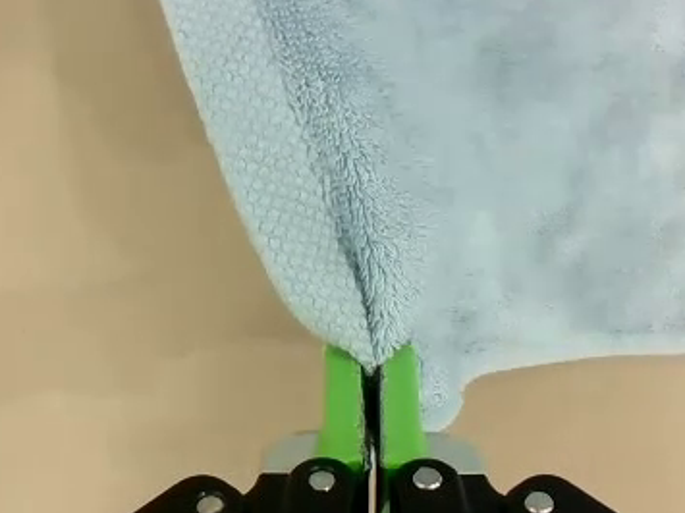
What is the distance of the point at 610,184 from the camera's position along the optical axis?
0.221 metres

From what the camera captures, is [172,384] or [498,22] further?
[172,384]

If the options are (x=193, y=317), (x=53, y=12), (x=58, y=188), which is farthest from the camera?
(x=193, y=317)

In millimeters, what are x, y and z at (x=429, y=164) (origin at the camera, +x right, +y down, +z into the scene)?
(27, -28, 215)

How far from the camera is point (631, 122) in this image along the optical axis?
0.212 m

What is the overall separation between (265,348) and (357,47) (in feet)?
0.349

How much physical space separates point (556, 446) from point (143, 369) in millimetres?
163

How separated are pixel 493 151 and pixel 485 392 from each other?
0.092m

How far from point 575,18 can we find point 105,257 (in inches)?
6.69

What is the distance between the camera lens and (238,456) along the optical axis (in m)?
0.259

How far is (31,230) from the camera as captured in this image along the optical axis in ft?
0.715

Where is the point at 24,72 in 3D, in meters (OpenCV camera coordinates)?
(-0.100, -0.057, 0.197)

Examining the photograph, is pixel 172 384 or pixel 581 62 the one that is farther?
pixel 172 384

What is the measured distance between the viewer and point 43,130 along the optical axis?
0.672ft

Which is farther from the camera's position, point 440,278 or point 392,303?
point 440,278

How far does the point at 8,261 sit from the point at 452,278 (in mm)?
152

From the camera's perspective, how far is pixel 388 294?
0.462 ft

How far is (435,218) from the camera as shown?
0.222m

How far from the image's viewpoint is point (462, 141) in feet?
0.699

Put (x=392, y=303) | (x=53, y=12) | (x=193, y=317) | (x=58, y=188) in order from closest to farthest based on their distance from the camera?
(x=392, y=303) → (x=53, y=12) → (x=58, y=188) → (x=193, y=317)

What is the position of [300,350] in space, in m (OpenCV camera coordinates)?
(-0.015, 0.033, 0.241)

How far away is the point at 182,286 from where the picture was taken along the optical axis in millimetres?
229

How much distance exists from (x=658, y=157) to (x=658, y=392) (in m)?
0.099
